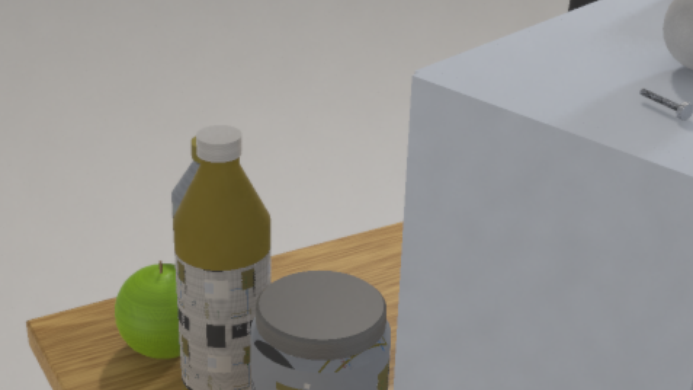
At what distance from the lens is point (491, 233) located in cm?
48.7

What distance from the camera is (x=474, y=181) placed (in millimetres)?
484

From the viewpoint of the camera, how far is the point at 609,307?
454mm

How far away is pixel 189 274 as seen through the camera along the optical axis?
0.738 m

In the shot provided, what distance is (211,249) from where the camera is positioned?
2.366 ft

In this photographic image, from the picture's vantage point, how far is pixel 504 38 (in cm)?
53.5

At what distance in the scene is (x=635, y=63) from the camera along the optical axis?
50.9cm

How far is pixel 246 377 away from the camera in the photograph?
2.545 ft
